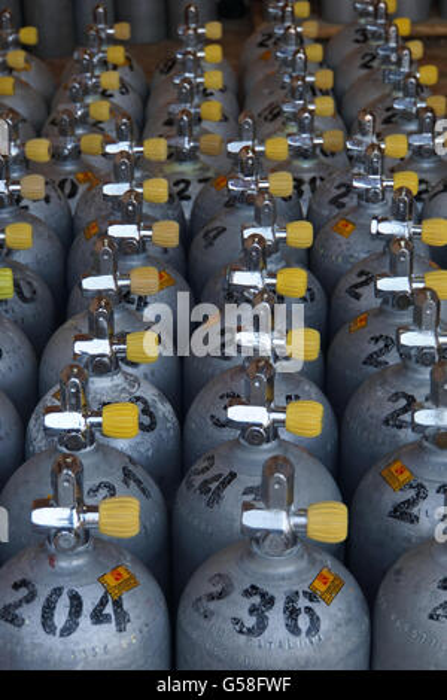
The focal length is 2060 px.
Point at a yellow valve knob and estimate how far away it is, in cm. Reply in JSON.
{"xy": [327, 522], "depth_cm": 191.1}
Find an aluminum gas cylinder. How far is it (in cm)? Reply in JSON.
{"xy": [277, 589], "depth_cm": 191.0}
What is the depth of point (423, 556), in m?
1.95
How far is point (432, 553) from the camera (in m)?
1.95
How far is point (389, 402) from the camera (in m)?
2.23
